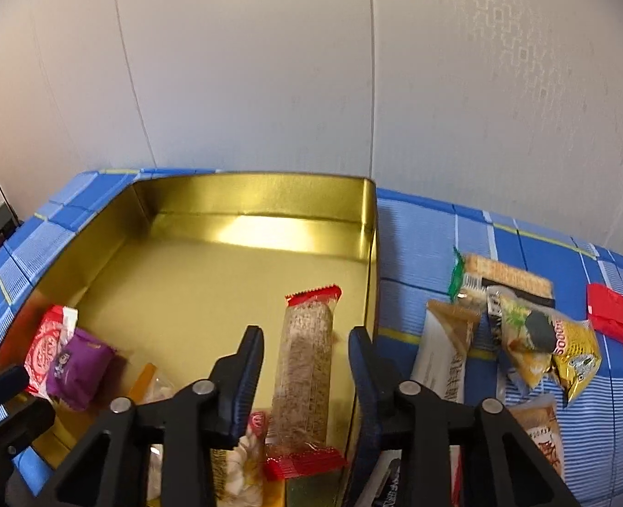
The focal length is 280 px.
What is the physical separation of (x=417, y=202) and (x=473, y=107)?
0.428 feet

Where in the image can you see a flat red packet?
(620, 320)

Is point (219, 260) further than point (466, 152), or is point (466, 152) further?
point (466, 152)

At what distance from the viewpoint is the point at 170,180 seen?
0.892 feet

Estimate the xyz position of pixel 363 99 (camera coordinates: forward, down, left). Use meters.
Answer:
(0.284, -0.176, -0.060)

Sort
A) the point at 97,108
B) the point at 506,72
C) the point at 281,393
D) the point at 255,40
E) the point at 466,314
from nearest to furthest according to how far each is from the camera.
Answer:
1. the point at 281,393
2. the point at 466,314
3. the point at 506,72
4. the point at 255,40
5. the point at 97,108

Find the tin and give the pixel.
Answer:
[371, 260]

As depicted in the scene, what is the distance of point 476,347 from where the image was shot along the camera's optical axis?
0.166 meters

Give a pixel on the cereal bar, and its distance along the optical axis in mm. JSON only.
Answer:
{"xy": [307, 366], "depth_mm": 134}

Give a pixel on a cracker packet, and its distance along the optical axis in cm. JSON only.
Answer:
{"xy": [509, 274], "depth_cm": 18.8}

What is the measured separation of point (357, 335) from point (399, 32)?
294 mm

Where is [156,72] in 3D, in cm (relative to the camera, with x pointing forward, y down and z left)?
(32.0, -28.2, 23.6)

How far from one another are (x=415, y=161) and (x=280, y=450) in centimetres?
32.0

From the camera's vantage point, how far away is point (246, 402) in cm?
7.4

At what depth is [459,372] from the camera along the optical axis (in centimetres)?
14.7

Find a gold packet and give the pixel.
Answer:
(546, 343)

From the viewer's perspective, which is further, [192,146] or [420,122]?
[192,146]

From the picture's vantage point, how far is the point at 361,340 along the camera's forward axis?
0.342ft

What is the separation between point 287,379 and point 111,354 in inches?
5.21

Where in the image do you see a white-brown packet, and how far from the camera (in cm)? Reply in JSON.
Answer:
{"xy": [445, 352], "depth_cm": 15.9}

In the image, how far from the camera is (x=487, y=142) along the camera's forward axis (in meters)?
0.261

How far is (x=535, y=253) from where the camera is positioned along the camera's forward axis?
0.225 m

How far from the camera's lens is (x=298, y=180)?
0.247m
